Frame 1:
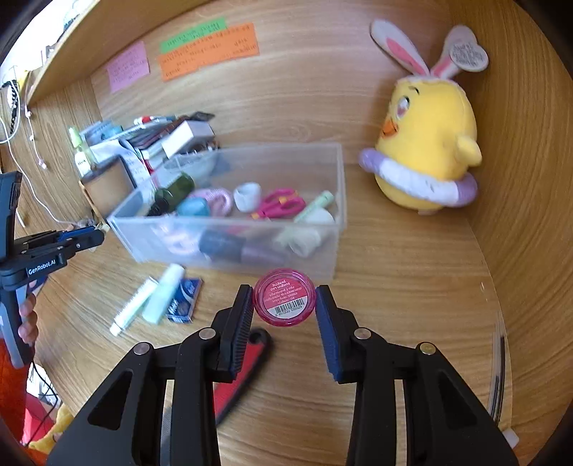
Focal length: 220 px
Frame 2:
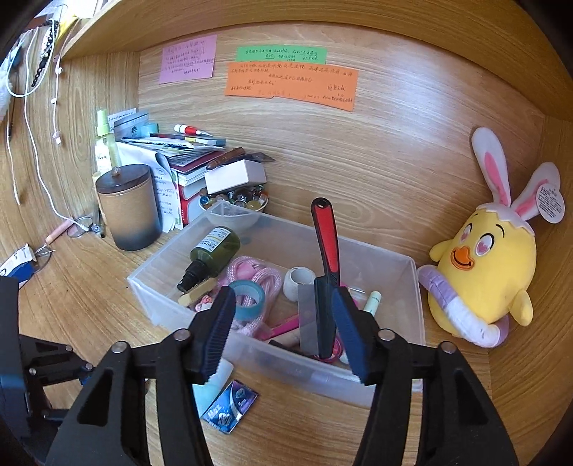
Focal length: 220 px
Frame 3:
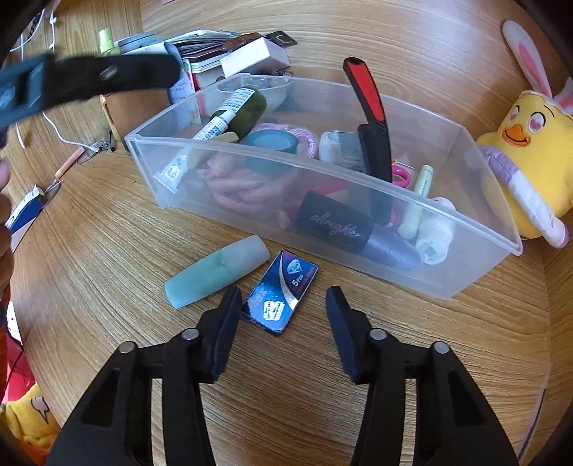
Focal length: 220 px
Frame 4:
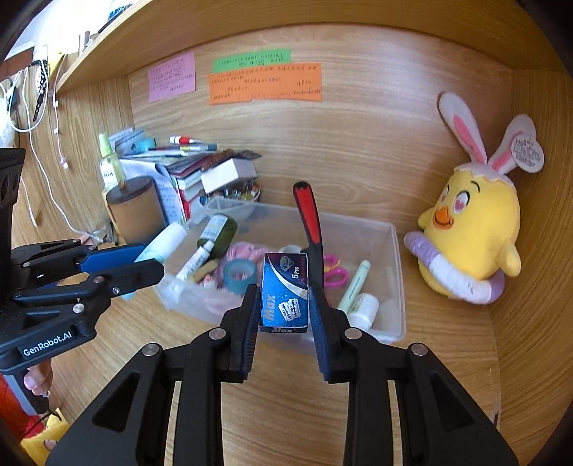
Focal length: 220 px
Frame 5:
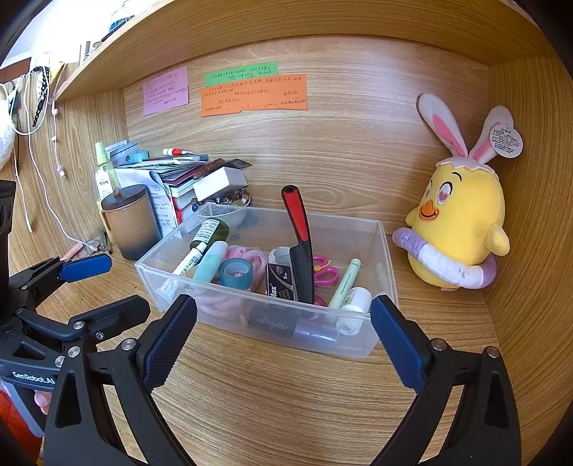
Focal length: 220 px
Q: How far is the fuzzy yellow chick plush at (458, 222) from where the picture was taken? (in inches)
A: 7.4 inches
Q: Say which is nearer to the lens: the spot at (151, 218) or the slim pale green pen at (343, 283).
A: the slim pale green pen at (343, 283)
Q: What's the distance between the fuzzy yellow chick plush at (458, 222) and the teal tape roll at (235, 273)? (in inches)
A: 10.4 inches
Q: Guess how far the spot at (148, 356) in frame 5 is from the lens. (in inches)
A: 2.4 inches
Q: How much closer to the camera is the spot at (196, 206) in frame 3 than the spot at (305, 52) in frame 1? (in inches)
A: 3.5 inches
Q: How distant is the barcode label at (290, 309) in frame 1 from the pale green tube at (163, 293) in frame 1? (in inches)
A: 6.0 inches
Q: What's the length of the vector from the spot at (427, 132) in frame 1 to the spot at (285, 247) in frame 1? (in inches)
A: 7.2 inches
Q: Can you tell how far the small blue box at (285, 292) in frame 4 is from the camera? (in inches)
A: 4.8 inches
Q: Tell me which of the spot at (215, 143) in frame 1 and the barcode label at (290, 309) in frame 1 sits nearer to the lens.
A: the barcode label at (290, 309) in frame 1
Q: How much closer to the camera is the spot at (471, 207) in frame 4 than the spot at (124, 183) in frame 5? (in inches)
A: 6.5 inches
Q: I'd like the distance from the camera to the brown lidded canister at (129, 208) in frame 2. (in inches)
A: 9.8 inches
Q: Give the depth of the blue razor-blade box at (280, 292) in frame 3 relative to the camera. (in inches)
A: 5.1 inches
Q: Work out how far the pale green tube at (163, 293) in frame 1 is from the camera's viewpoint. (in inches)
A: 7.9 inches
